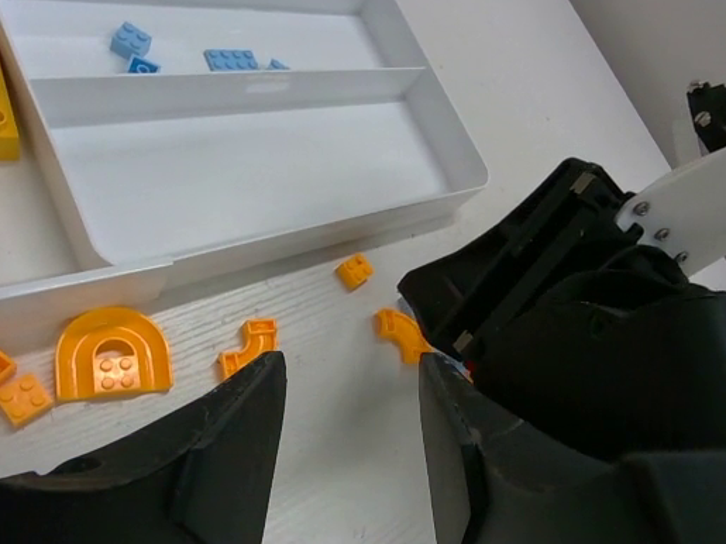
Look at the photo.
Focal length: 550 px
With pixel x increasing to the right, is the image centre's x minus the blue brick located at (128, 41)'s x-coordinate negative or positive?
Positive
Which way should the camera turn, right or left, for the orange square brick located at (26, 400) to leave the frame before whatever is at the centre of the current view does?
Right
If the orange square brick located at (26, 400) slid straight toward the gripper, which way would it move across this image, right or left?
Right
